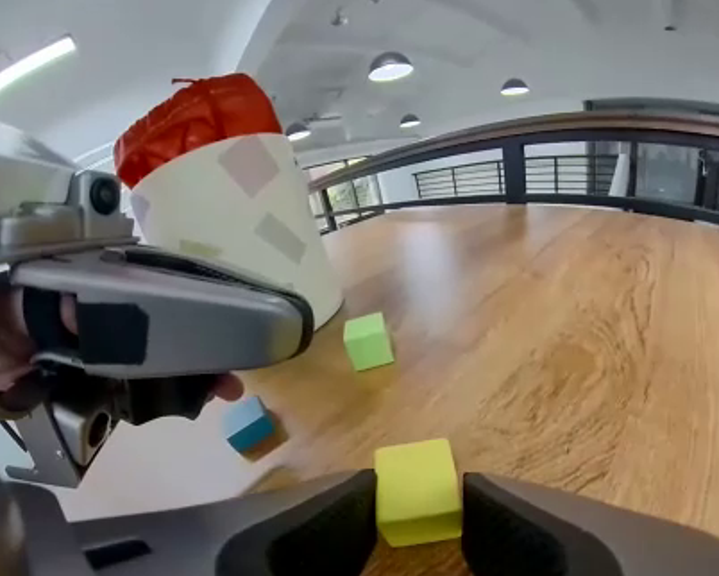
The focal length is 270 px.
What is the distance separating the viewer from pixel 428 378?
6.77 inches

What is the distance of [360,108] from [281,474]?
23.320 feet

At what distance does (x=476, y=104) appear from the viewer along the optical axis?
556.4cm

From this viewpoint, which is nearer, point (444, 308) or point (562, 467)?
point (562, 467)

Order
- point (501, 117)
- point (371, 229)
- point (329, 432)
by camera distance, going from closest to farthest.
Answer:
point (329, 432) → point (371, 229) → point (501, 117)

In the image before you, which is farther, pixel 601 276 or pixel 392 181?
pixel 392 181

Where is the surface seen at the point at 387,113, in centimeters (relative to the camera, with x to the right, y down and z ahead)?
(49.9, -422.4, 625.3)

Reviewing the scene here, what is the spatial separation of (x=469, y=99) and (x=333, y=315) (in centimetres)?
732.9

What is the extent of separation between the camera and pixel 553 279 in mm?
243

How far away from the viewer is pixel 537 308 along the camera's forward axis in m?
0.205

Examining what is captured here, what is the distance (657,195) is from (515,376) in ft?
23.092

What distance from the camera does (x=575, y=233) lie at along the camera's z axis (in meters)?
0.363

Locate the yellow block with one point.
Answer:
(415, 491)

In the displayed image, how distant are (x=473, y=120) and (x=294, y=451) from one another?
757.4cm

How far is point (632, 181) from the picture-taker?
3.545m

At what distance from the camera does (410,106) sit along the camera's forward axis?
636.9 cm

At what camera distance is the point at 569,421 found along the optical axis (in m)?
0.102

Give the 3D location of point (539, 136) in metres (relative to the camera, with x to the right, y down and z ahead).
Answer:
(0.476, -0.458, 0.640)
